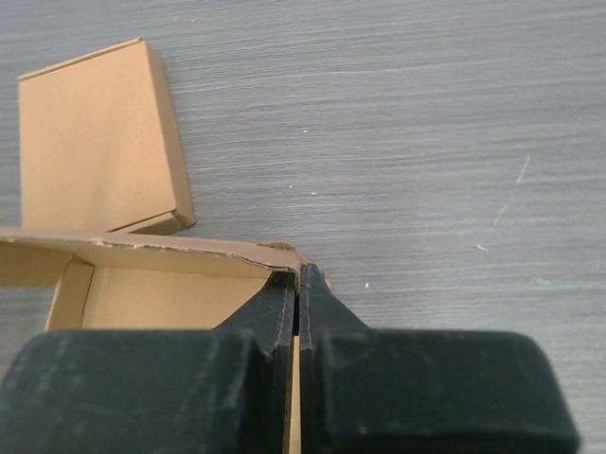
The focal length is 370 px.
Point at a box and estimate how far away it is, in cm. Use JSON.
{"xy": [104, 165], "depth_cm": 31.8}
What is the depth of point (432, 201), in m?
0.31
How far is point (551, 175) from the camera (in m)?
0.30
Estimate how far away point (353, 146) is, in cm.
33.4
